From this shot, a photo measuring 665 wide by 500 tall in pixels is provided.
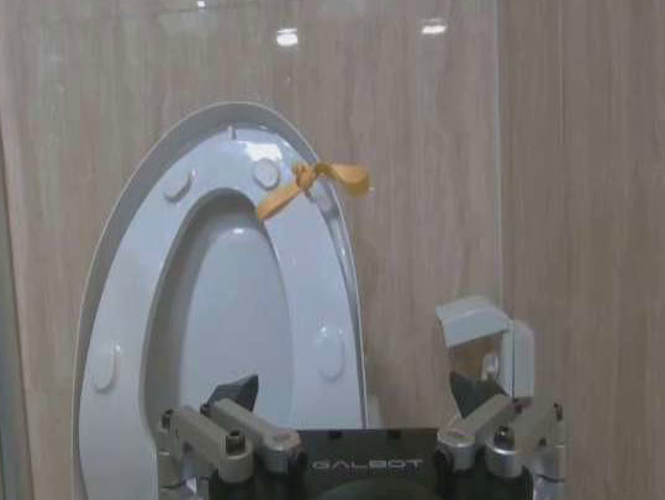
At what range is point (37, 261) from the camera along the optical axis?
905 millimetres

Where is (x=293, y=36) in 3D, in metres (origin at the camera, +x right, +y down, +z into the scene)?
(-0.081, -0.335, 0.845)

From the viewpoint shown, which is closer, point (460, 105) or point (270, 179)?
point (270, 179)

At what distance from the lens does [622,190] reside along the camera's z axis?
44.9cm

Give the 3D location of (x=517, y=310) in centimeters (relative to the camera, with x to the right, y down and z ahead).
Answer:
(36.0, 8.8, 76.3)

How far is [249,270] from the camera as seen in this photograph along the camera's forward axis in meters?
0.592

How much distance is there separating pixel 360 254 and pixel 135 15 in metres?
0.606

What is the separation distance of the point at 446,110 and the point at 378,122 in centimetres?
14.3

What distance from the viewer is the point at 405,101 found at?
844 millimetres

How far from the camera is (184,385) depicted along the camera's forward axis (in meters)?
0.586

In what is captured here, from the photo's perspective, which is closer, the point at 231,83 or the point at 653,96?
the point at 653,96

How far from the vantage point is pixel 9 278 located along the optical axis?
914mm

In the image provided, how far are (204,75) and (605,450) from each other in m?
0.858

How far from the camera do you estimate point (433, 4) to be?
826 mm

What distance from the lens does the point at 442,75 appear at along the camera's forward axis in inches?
32.88

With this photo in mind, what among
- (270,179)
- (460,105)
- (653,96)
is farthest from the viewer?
(460,105)
